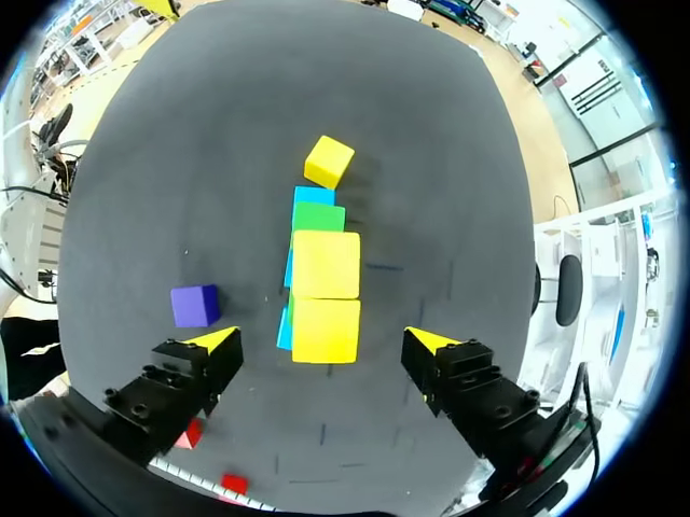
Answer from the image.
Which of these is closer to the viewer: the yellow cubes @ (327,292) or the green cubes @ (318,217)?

the yellow cubes

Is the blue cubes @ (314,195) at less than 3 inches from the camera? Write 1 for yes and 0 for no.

0

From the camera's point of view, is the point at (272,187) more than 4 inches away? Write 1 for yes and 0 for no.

1

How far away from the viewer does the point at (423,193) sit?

8.3 inches

